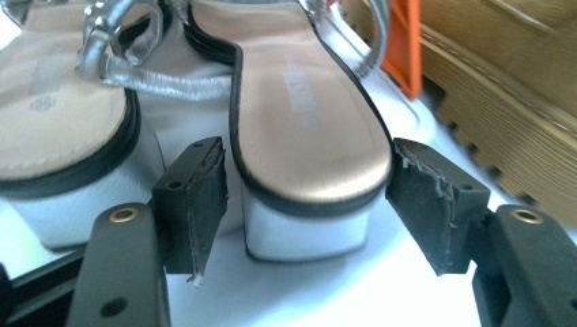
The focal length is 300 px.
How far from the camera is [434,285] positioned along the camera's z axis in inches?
5.19

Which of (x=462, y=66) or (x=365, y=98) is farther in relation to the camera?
(x=462, y=66)

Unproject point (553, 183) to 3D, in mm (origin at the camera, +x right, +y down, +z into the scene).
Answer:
(124, 9, 137)

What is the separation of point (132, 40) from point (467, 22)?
182 mm

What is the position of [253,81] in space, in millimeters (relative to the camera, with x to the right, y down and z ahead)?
(-14, -33, 117)

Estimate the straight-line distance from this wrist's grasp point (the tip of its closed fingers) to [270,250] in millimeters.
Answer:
35

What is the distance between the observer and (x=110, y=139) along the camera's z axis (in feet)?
0.301

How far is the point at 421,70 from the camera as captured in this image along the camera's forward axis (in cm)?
18.6

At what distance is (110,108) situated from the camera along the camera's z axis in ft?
0.324

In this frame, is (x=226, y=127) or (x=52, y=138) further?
(x=226, y=127)

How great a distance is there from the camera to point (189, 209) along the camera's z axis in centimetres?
7.4

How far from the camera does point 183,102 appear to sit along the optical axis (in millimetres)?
173

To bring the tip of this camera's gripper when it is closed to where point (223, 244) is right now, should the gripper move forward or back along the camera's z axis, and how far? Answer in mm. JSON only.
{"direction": "forward", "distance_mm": 21}

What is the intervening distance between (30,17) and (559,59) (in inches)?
10.95

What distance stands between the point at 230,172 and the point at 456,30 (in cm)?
14.4

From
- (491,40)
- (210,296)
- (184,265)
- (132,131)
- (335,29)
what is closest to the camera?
(184,265)

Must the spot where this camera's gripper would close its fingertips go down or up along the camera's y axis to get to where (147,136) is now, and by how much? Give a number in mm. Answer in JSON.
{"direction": "up", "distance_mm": 19}

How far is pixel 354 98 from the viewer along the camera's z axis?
0.111 metres

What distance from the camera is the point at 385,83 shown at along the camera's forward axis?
18.9cm

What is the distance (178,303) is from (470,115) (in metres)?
0.174

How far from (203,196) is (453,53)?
0.523 feet

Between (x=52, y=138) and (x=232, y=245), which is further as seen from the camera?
(x=232, y=245)

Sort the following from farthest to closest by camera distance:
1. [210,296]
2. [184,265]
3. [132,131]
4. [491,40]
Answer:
[491,40], [210,296], [132,131], [184,265]

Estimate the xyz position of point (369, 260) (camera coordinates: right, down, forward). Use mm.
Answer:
(37, 45, 136)

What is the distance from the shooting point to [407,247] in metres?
0.141

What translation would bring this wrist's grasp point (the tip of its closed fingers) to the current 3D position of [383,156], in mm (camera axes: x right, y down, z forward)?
(20, -10, -20)

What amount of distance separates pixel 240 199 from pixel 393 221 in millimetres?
77
